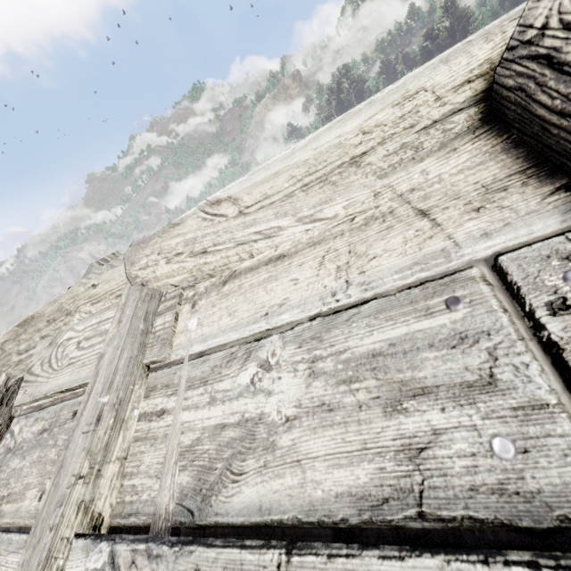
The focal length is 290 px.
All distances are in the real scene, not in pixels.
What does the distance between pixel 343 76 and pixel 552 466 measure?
78.2m

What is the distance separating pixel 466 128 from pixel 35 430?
8.48 feet

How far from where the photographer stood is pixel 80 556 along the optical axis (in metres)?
0.88

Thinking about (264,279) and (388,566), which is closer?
(388,566)

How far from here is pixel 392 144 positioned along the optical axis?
1117 millimetres

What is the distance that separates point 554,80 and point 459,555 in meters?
1.06

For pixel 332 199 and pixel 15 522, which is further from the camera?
pixel 15 522

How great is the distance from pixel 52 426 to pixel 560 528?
206cm

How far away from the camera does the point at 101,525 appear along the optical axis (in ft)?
3.18

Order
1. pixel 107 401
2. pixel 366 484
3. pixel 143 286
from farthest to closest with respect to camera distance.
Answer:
pixel 143 286 → pixel 107 401 → pixel 366 484

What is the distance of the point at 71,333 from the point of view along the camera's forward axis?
203 cm

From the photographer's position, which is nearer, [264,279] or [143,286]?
[264,279]

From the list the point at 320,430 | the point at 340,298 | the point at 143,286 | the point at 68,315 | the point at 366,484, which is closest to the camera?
the point at 366,484

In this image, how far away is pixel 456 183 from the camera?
36.9 inches

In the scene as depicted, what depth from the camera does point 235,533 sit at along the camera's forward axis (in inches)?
29.1

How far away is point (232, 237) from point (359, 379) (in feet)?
2.86

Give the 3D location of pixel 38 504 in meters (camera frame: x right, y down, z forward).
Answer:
(-1.09, 0.96, 1.26)

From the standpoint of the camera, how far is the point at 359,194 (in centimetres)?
115

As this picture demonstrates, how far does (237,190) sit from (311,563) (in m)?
1.29

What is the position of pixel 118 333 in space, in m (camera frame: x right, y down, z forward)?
(-0.83, 0.24, 1.42)

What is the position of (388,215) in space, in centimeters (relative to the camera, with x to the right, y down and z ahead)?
(37, -25, 102)

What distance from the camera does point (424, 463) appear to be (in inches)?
23.8

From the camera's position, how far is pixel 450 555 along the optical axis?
1.44 ft
